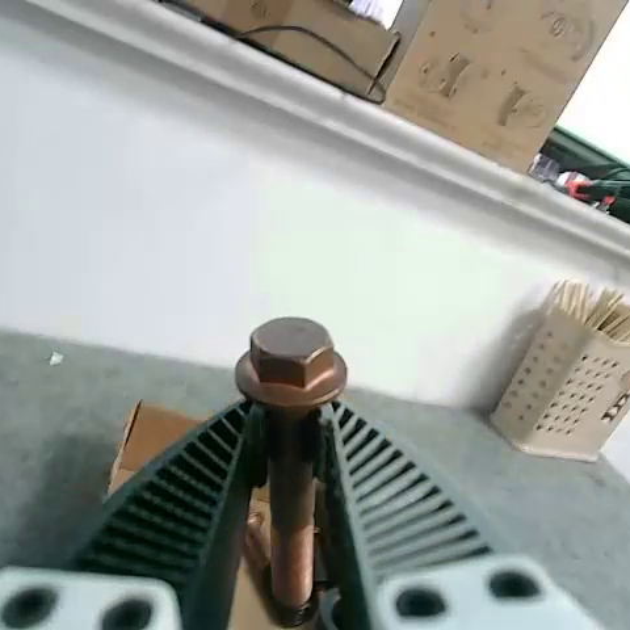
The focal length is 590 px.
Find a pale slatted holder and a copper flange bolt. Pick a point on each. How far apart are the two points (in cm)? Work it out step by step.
Pale slatted holder: at (579, 379), depth ≈ 63.8 cm
Copper flange bolt: at (290, 373), depth ≈ 11.3 cm
Offset in the image plane ≈ 29.6 cm
Depth offset = 63.8 − 11.3 = 52.5 cm
Distance = √(offset in the image plane² + depth offset²) = √(29.6² + 52.5²) = 60.3 cm
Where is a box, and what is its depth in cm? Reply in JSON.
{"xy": [488, 72], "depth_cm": 54.3}
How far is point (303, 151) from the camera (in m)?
0.483
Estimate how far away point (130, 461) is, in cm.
38.6
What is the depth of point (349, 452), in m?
0.105
